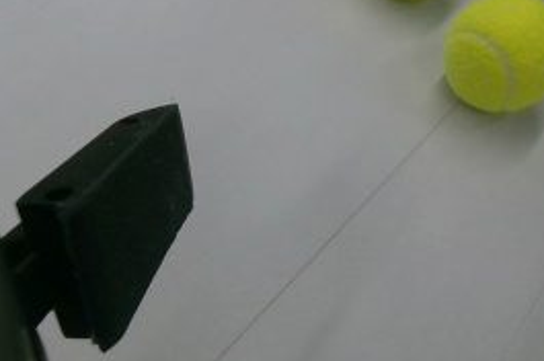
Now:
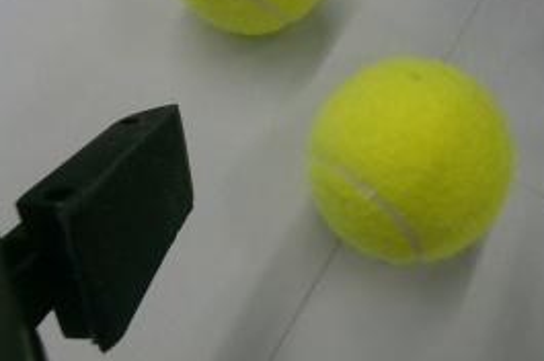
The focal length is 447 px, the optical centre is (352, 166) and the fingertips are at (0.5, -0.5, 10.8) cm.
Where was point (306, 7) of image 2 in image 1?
out of view
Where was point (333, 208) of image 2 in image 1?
[461, 57]
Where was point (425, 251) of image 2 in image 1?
[513, 84]
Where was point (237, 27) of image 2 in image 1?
out of view
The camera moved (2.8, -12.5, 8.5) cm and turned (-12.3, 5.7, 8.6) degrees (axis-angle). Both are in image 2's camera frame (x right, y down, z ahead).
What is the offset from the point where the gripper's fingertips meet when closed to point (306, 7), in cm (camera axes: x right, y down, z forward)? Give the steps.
Match in image 1: out of view, so can't triangulate
Estimated depth ~ 18.0 cm
Right of the camera = (x - centre x) * depth / focal length = (306 - 352) * 18.0 / 447 = -1.9 cm
Down from the camera = (y - centre y) * depth / focal length = (7 - 166) * 18.0 / 447 = -6.4 cm
Offset = (right, down, depth) - fingertips = (-1.9, -6.4, 18.0) - (0.5, -0.5, 10.8) = (-2.4, -5.9, 7.2) cm
If I closed now, would that point be between the fingertips? no
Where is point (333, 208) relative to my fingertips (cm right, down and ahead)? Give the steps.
Match in image 1: (461, 57)
Lens distortion: small
Without the rotation = (461, 57) rotated by (12.3, -5.7, -8.6) degrees = (396, -62)
Parallax in y = -62 - 208 = -270 px
Pixels from centre = -62 - 166 = -228 px
Depth = (focal length * move down - pixels from centre * move ahead) / parallax = (447 * (-12.5) - (-228) * 8.5) / (-270) = (-5587.5 - (-1938)) / (-270) = -3649.5 / (-270) = 13.5 cm
Right of the camera = (x - centre x) * depth / focal length = (333 - 352) * 13.5 / 447 = -0.6 cm
Down from the camera = (y - centre y) * depth / focal length = (208 - 166) * 13.5 / 447 = 1.3 cm
Offset = (right, down, depth) - fingertips = (-0.6, 1.3, 13.5) - (0.5, -0.5, 10.8) = (-1.1, 1.8, 2.7) cm
If I closed now, would that point be between the fingertips? no
